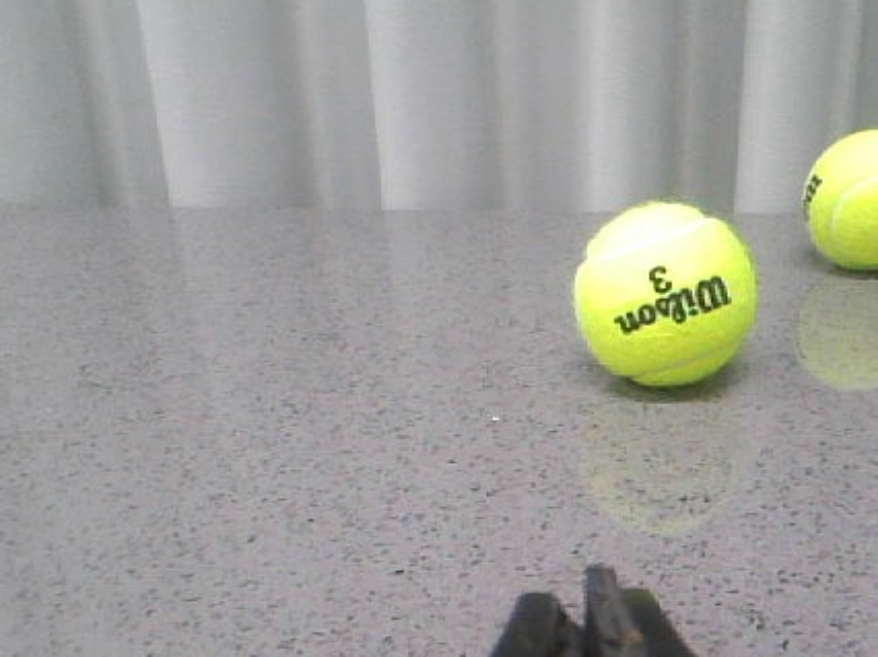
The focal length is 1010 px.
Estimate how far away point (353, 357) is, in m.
0.417
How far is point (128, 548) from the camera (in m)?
0.285
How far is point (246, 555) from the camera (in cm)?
28.1
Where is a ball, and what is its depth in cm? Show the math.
Pixel: (666, 277)
Edge pixels: (664, 202), (664, 386)
Apparent size = 386 - 202 = 184 px
True size ≈ 6.5 cm
Depth = focal length · true size / apparent size = 1010 · 6.5 / 184 = 35.7 cm
